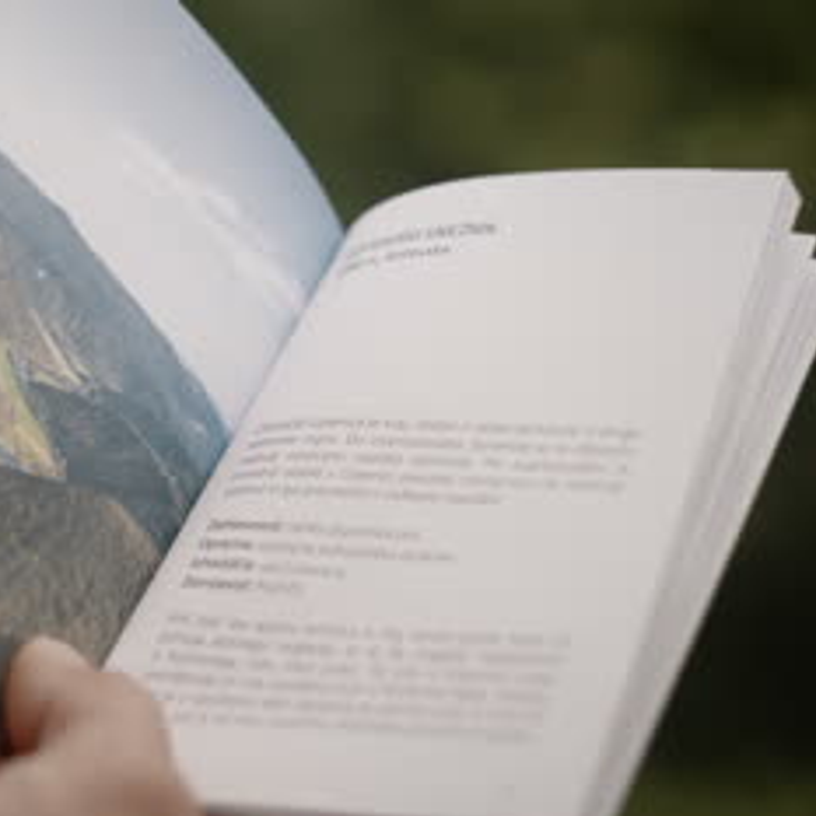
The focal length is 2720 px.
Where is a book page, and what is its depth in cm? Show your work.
Position in the image: (457, 502)
Edge pixels: (253, 810), (674, 173)
Apparent span = sqrt((674 - 253)^2 + (810 - 173)^2) = 764 px
Physical span: about 17.5 cm
Depth = focal length * physical span / apparent span = 2720 * 17.5 / 764 = 62.3 cm
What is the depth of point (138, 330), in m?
0.668
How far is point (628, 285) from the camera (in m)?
0.653
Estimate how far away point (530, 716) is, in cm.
57.7
